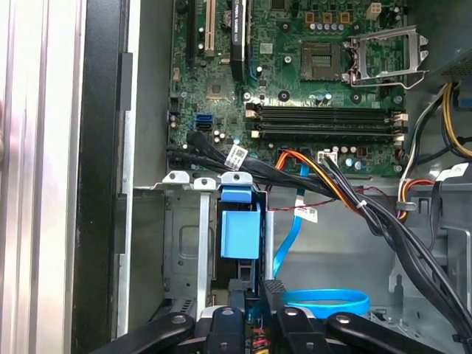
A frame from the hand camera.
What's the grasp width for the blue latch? roughly 2.2 cm
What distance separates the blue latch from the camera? roughly 16.3 cm
